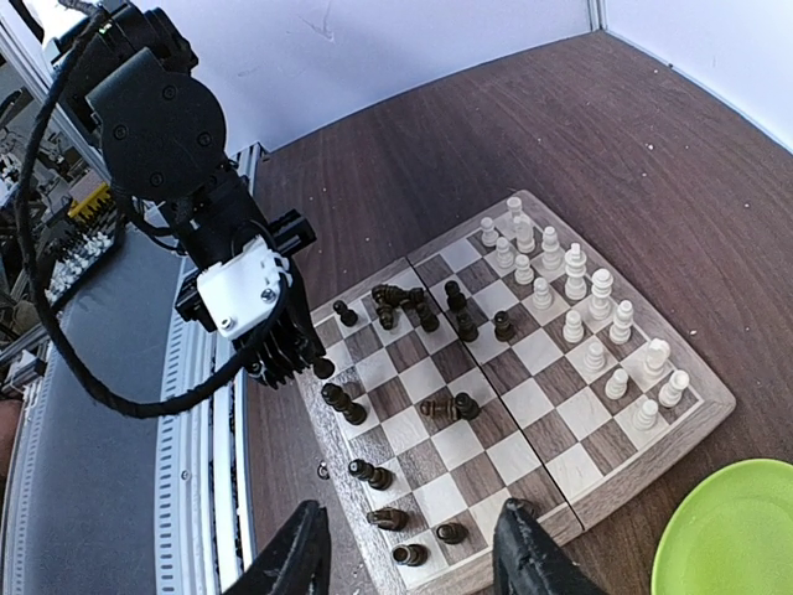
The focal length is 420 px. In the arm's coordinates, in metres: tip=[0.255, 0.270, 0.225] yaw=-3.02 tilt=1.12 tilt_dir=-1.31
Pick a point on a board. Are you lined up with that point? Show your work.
Board: at (549, 443)
Where the gripper would land if it went straight down: (495, 556)
Offset right in the picture ≈ 0.046 m
Offset up in the picture ≈ 0.071 m
Picture right, in the arm's axes = (cos(yaw), sin(yaw)) = (cos(-3.02), sin(-3.02)) = (-0.993, -0.121)
Picture up, in the arm's axes = (-sin(yaw), cos(yaw)) = (0.121, -0.993)
Move = offset right × picture right + offset up × picture up = 0.046 × (-0.993, -0.121) + 0.071 × (0.121, -0.993) = (-0.037, -0.076) m
Target = tip + move = (0.255, 0.270) + (-0.037, -0.076) = (0.218, 0.194) m
Distance to move = √((-0.037)² + (-0.076)²) = 0.085 m
Lined up (within 0.02 m)? 0.085 ≥ 0.02, so no
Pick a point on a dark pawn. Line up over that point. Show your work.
Dark pawn: at (362, 470)
Where the gripper would land if it went straight down: (495, 556)
Offset right in the picture ≈ -0.075 m
Offset up in the picture ≈ 0.056 m
Picture right, in the arm's axes = (cos(yaw), sin(yaw)) = (cos(-3.02), sin(-3.02)) = (-0.993, -0.121)
Picture up, in the arm's axes = (-sin(yaw), cos(yaw)) = (0.121, -0.993)
Move = offset right × picture right + offset up × picture up = -0.075 × (-0.993, -0.121) + 0.056 × (0.121, -0.993) = (0.081, -0.047) m
Target = tip + move = (0.255, 0.270) + (0.081, -0.047) = (0.336, 0.223) m
Distance to move = √(0.081² + (-0.047)²) = 0.094 m
Lined up before the move (within 0.02 m)? 0.094 ≥ 0.02, so no
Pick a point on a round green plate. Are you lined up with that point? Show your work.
Round green plate: at (725, 544)
Where the gripper would land if it went straight down: (495, 556)
Offset right in the picture ≈ 0.162 m
Offset up in the picture ≈ -0.029 m (measured in the arm's xy plane; from this camera angle, the point appears above the landing spot)
Picture right, in the arm's axes = (cos(yaw), sin(yaw)) = (cos(-3.02), sin(-3.02)) = (-0.993, -0.121)
Picture up, in the arm's axes = (-sin(yaw), cos(yaw)) = (0.121, -0.993)
Move = offset right × picture right + offset up × picture up = 0.162 × (-0.993, -0.121) + (-0.029) × (0.121, -0.993) = (-0.164, 0.009) m
Target = tip + move = (0.255, 0.270) + (-0.164, 0.009) = (0.091, 0.279) m
Distance to move = √((-0.164)² + 0.009²) = 0.164 m
Lined up (within 0.02 m)? 0.164 ≥ 0.02, so no
